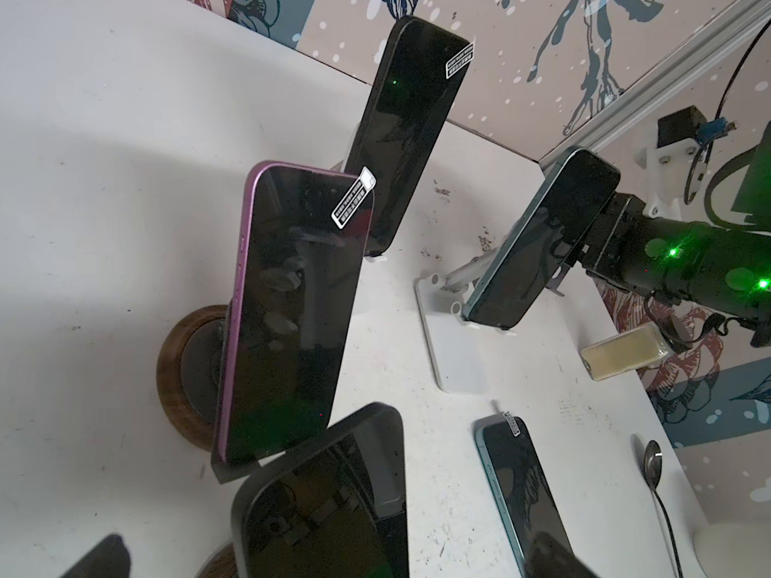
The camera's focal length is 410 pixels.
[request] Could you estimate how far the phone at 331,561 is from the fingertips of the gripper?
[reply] The Euclidean distance from the gripper fingertips to the phone at 331,561 is 52 mm.
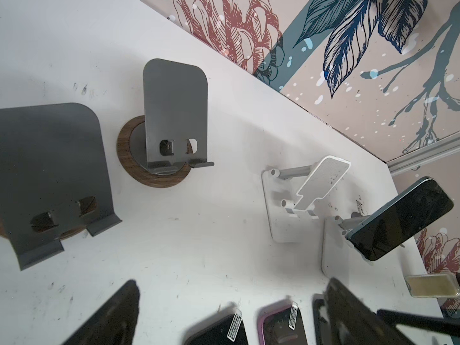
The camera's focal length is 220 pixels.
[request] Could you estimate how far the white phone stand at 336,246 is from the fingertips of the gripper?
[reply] The Euclidean distance from the gripper fingertips to the white phone stand at 336,246 is 370 mm.
